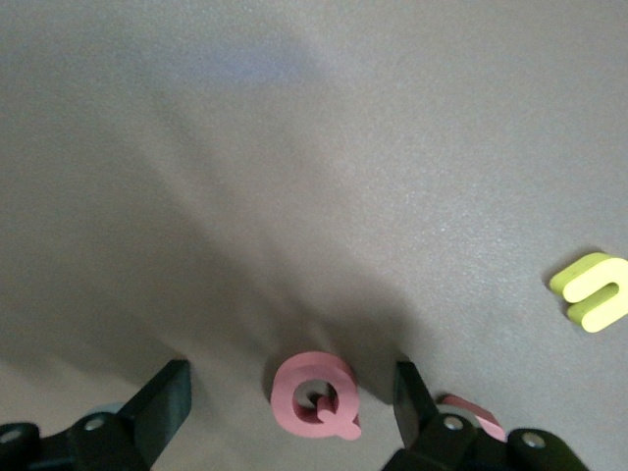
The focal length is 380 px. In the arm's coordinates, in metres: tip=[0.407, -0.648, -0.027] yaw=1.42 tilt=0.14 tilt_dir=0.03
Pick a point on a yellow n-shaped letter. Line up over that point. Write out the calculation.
Yellow n-shaped letter: at (594, 284)
Where the gripper would land: (293, 383)
Offset right in the image ≈ 0.106 m
Offset up in the image ≈ 0.052 m
Image right, in the arm's axes = (cos(yaw), sin(yaw)) = (cos(1.42), sin(1.42)) = (0.150, 0.989)
Image up, in the arm's axes = (-sin(yaw), cos(yaw)) = (-0.989, 0.150)
Move = offset right × image right + offset up × image up = 0.106 × (0.150, 0.989) + 0.052 × (-0.989, 0.150) = (-0.036, 0.113) m
Target = tip + move = (0.407, -0.648) + (-0.036, 0.113) = (0.371, -0.535) m
Length of the move = √((-0.036)² + 0.113²) = 0.119 m
Lined up before the move (within 0.02 m)? 0.119 ≥ 0.02, so no
